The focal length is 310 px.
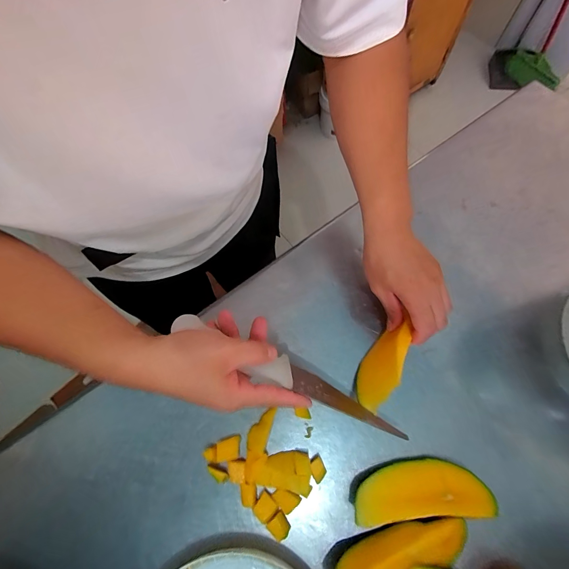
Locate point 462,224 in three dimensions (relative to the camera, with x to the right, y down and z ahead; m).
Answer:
(0.251, -0.085, 0.432)

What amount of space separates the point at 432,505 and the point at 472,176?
0.433 meters

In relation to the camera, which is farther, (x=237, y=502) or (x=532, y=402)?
(x=532, y=402)

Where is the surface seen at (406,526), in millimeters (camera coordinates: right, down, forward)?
(115, 229, 289)

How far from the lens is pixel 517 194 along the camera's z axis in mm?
453

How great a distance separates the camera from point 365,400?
0.312m

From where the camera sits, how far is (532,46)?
1.385m

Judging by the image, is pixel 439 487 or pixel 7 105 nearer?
pixel 7 105

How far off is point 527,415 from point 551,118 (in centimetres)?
46.5

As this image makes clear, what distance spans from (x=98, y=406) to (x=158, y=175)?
284 mm

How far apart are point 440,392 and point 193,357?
1.639 feet

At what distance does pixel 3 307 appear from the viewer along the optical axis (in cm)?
22.1

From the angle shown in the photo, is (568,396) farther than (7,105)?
Yes

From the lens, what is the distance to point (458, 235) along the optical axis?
0.422m

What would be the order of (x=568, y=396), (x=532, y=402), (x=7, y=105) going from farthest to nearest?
(x=532, y=402), (x=568, y=396), (x=7, y=105)

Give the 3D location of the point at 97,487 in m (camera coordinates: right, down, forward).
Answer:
(-0.199, 0.216, 0.325)

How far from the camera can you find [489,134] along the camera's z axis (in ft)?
1.589

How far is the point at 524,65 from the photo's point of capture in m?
1.428

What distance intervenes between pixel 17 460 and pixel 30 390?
1.222m

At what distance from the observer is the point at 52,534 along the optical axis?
1.022 feet

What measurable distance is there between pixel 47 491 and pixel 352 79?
52.7cm

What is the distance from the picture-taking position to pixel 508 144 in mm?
469

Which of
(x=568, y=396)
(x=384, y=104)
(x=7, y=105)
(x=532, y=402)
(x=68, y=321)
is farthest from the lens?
(x=532, y=402)
